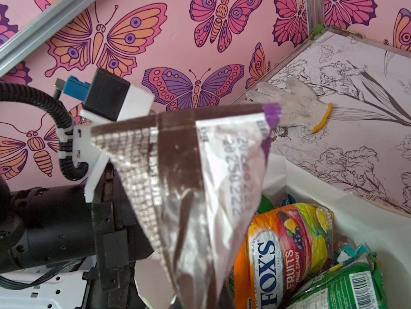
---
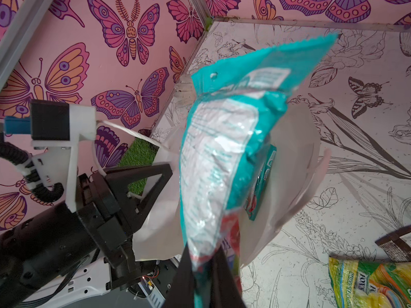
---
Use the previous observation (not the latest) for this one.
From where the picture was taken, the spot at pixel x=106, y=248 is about seventeen centimetres away.
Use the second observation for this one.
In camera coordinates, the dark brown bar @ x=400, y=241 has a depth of thirty-one centimetres.
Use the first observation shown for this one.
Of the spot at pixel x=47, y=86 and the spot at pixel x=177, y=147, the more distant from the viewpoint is the spot at pixel x=47, y=86.
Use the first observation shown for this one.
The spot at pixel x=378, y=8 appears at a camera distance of fifty-six centimetres.
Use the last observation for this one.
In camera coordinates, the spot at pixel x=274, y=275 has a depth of thirty-eight centimetres.
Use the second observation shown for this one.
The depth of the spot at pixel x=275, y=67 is six centimetres.
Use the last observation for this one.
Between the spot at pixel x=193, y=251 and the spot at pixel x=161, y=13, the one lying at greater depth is the spot at pixel x=161, y=13.
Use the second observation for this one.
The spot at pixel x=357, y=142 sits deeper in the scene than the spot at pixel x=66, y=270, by twenty-two centimetres.
